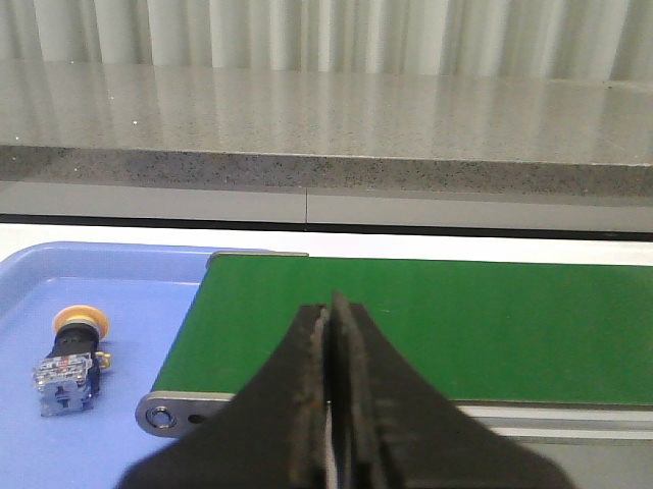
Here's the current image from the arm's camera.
1. Can you estimate how far the spot at <393, 263> is from the spot at <439, 237>?
Options: 37.5 cm | 21.1 cm | 66.4 cm
21.1 cm
2. Work out how far the spot at <469, 254> is from the camera's viewpoint.
Options: 37.3 cm | 17.3 cm | 25.4 cm | 54.8 cm
54.8 cm
3. distance from camera to the spot at <105, 338>?
Options: 13.6 cm | 23.3 cm | 40.0 cm
40.0 cm
4. How far is the spot at <550, 186> located from the spot at <321, 343>?
Options: 18.2 cm | 52.5 cm | 10.7 cm | 31.0 cm
52.5 cm
5. I want to know how far the spot at <550, 186> is from the camera.
Options: 27.0 cm | 55.2 cm | 112.7 cm
55.2 cm
6. The spot at <105, 338> is how far from the spot at <469, 254>?
Options: 25.3 cm | 36.6 cm
36.6 cm
7. How much distance separates the camera from the spot at <393, 263>?
Options: 38.5 cm | 59.6 cm | 16.0 cm | 24.8 cm
38.5 cm
